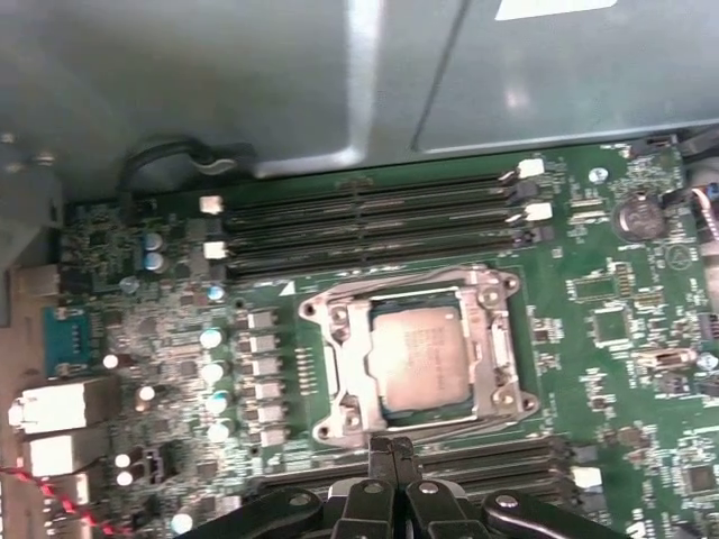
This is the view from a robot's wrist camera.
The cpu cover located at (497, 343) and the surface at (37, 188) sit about 19.4 centimeters from each other.
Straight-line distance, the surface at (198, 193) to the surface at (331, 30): 11.9 centimeters.
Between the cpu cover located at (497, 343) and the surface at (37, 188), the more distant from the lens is the cpu cover located at (497, 343).
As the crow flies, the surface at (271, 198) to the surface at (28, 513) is 15.9 centimeters.
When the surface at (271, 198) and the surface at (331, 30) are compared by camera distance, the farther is the surface at (271, 198).
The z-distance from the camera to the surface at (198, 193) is 21.1 centimeters.
